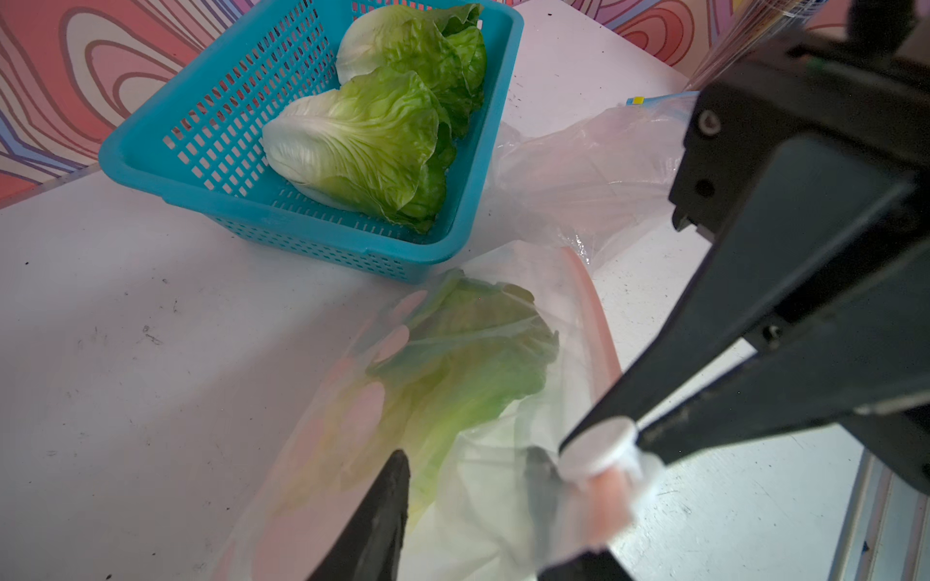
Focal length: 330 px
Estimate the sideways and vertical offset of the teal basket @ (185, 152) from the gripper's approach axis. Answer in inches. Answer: left by 9.2 and up by 2.3
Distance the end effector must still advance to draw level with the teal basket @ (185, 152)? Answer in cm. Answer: 22.5
